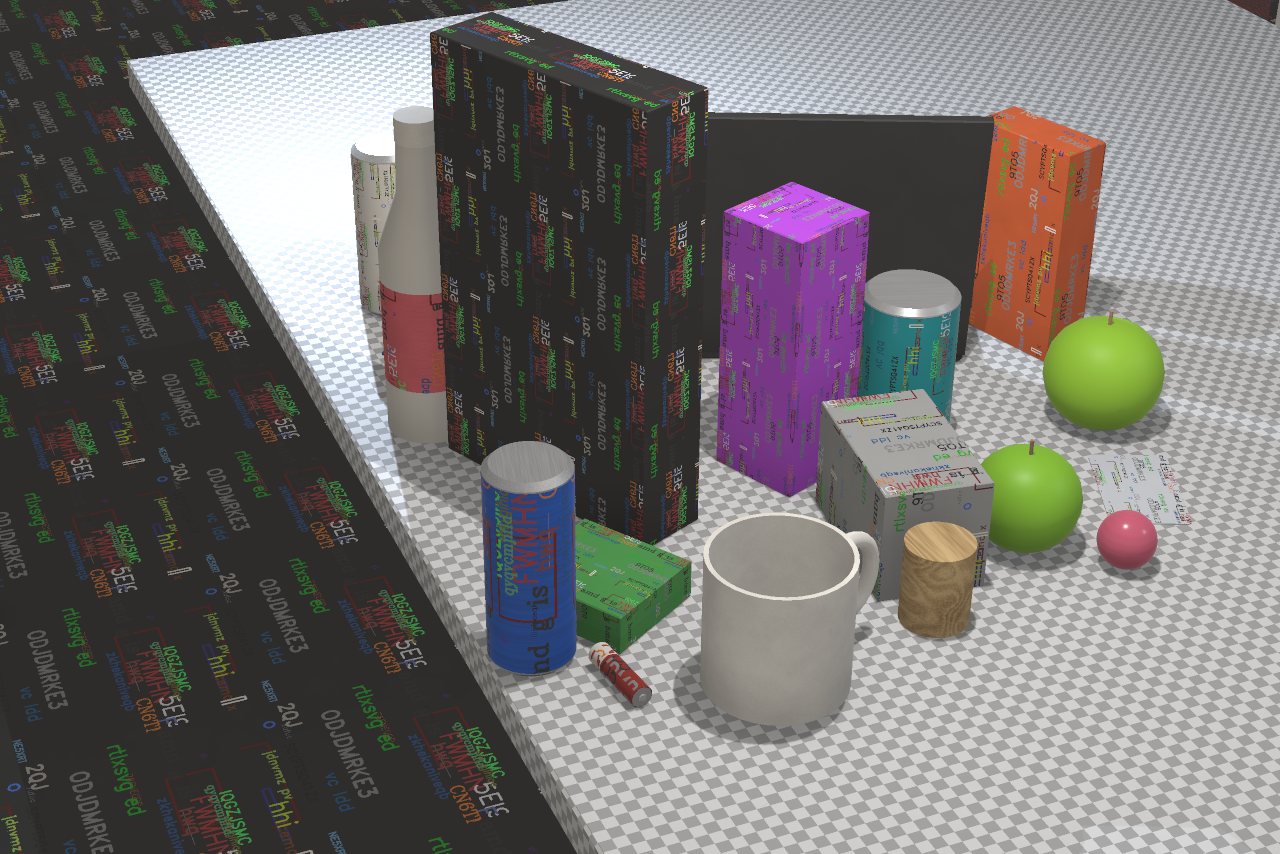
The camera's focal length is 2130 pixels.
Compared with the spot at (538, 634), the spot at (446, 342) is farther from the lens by 0.20 m.
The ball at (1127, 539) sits 1.33 m from the camera.
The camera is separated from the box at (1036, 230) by 1.54 m.
